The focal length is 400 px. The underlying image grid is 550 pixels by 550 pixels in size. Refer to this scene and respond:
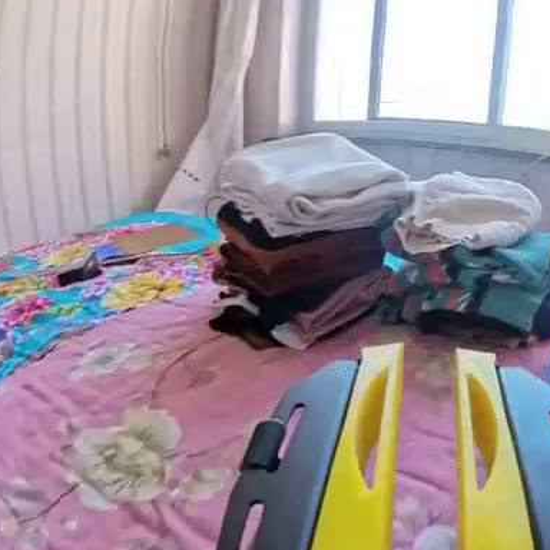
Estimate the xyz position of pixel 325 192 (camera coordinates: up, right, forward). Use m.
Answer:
(0.127, 0.073, 0.622)

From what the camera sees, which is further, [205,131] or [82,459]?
[205,131]

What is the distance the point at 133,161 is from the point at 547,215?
1867 mm

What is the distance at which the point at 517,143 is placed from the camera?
136.6 cm

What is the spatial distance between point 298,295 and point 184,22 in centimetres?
190.9

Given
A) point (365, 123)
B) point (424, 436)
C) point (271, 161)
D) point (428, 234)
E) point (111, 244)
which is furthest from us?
point (365, 123)

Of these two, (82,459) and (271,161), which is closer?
(82,459)

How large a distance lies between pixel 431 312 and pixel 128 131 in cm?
178.8

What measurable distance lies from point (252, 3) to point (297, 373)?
188.6 centimetres

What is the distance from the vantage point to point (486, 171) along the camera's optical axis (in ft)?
4.671

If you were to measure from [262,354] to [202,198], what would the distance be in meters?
1.521

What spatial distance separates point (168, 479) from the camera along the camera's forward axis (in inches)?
16.76

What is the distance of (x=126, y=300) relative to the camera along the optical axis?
98.9cm

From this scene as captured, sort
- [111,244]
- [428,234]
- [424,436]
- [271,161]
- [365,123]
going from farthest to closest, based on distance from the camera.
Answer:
[365,123] > [111,244] > [271,161] > [428,234] > [424,436]

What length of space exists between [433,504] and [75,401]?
0.534 meters

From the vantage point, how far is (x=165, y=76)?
1.978 m

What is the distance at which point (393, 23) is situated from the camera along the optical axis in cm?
169.0

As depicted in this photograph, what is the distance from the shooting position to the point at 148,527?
0.363 metres

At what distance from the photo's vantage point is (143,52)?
6.084ft

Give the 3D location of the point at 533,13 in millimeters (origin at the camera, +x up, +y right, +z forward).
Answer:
(1131, 907, 1240)

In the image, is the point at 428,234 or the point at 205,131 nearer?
the point at 428,234

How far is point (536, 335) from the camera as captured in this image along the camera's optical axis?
0.584 m

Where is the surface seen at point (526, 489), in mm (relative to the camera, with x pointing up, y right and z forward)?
(-41, 46, 59)
